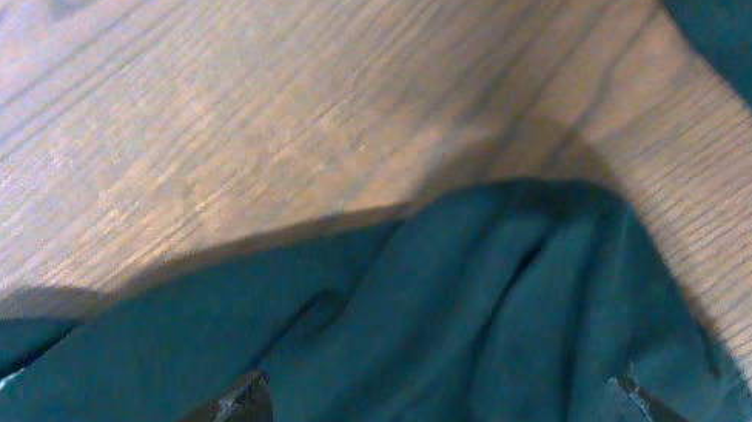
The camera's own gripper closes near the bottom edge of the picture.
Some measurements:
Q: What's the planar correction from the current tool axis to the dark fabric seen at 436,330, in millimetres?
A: It's 1 millimetre left and 67 millimetres down.
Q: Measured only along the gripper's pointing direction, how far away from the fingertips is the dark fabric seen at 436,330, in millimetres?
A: About 119 millimetres along the axis.
